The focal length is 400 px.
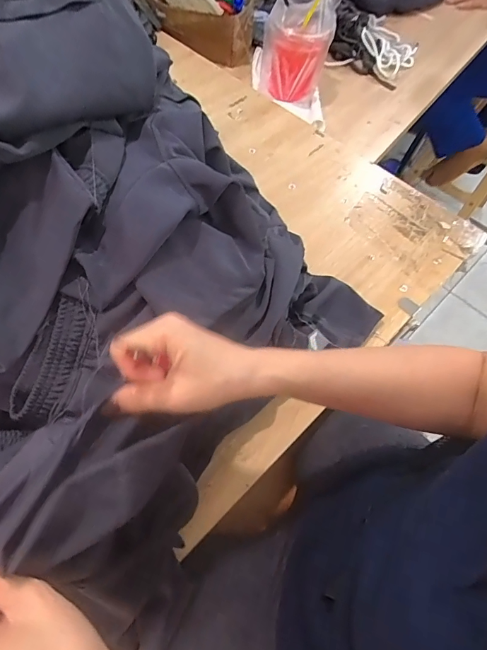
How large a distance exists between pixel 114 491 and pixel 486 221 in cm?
197.8

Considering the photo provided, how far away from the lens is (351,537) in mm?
364

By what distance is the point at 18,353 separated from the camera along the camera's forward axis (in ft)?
1.12

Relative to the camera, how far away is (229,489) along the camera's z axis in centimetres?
46.2

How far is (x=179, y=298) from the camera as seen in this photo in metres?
0.38

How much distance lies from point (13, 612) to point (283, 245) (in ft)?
1.41

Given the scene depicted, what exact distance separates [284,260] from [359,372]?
207 mm

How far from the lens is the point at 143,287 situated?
1.201 feet

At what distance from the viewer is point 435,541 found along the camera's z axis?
25.8 centimetres

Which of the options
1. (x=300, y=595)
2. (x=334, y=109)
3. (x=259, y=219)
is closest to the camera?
(x=300, y=595)

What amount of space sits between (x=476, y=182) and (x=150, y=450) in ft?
5.79

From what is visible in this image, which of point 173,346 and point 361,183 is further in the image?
point 361,183

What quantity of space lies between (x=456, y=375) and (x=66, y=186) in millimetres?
359

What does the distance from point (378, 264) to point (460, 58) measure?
0.67 m

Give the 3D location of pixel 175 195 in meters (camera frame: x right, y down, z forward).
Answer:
(-0.068, -0.122, 0.373)

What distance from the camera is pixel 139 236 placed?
35.6 cm

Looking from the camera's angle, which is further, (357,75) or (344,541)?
(357,75)

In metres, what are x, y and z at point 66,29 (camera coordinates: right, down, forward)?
(-0.158, -0.261, 0.334)

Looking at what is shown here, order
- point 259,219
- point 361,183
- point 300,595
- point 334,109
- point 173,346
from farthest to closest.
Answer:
point 334,109
point 361,183
point 259,219
point 300,595
point 173,346

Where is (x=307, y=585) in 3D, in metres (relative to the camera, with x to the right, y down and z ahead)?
(0.054, 0.236, 0.370)

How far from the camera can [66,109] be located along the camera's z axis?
34.0 centimetres

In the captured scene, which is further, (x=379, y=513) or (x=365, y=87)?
(x=365, y=87)

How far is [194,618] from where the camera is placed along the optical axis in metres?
0.39
